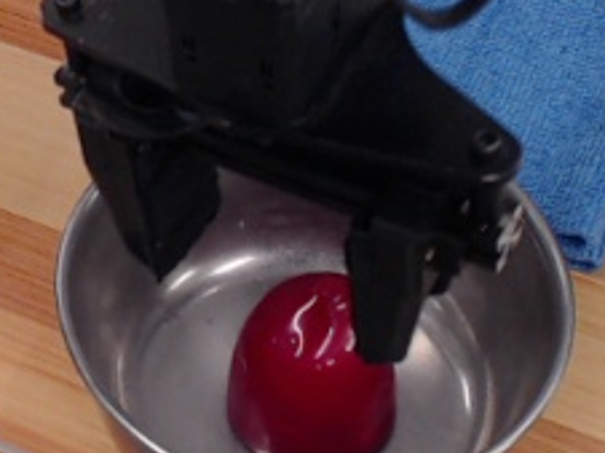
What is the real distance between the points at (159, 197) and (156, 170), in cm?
0.8
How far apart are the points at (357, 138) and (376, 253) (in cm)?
2.4
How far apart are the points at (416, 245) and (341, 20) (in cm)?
4.3
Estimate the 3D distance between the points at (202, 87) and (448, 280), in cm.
7.6
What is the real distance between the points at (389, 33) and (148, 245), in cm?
7.7
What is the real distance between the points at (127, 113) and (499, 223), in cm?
7.8
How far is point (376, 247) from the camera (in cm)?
30.5
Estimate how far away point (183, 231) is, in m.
0.364
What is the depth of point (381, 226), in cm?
30.1
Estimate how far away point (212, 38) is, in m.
0.292
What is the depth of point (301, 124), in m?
0.298
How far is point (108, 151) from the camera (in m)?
0.335
